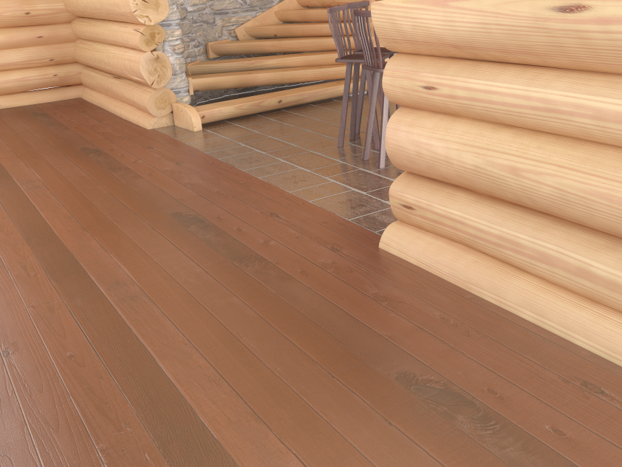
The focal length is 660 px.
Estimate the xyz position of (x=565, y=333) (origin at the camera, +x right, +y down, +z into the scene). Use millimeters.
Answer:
(1176, 462, 3016)

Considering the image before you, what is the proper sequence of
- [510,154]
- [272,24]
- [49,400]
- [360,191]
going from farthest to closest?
[272,24], [360,191], [510,154], [49,400]

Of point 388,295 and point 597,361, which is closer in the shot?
point 597,361

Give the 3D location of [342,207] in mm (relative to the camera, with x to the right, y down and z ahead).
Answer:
(233, -195, 4849)

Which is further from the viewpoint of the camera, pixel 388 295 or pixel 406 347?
pixel 388 295

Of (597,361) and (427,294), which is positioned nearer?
(597,361)

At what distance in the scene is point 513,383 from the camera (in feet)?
8.98

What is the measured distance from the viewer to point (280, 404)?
2.70m

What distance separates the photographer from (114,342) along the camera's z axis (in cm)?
325

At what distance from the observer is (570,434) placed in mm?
2427

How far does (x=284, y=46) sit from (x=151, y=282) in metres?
5.94

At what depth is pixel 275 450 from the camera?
245 centimetres

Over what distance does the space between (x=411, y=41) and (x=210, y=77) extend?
4.99 meters

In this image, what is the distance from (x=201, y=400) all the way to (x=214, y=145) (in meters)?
4.38

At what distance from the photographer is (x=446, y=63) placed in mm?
3447

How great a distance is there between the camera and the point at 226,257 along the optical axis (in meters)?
4.12

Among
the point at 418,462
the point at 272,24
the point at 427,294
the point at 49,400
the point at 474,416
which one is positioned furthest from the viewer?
the point at 272,24

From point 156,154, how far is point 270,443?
4.63 meters

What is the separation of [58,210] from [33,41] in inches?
218

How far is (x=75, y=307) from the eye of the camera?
362 cm

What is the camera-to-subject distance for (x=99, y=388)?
114 inches

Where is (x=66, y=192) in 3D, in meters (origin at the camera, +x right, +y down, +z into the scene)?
(-2.08, -0.35, 5.60)

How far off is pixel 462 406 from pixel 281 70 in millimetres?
6694
